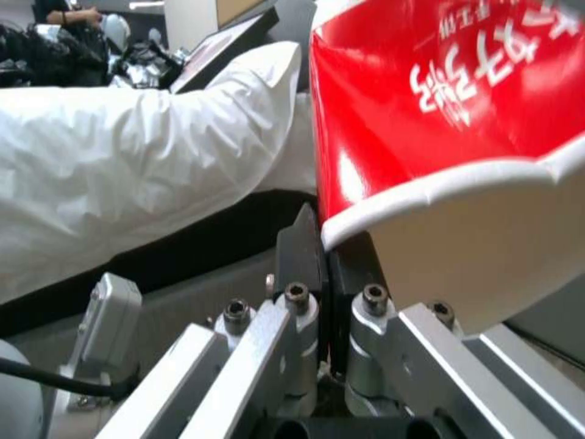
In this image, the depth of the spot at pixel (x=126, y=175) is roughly 62.3 centimetres.
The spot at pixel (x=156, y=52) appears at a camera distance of 120.6 centimetres.
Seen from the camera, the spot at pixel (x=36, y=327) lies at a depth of 63.6 centimetres.
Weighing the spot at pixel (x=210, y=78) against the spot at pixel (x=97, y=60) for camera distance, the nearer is the spot at pixel (x=210, y=78).
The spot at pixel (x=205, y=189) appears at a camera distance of 71.6 centimetres.
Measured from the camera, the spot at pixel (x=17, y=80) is 93.6 centimetres away.
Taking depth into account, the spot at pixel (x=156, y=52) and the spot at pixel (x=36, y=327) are 89.4 centimetres apart.
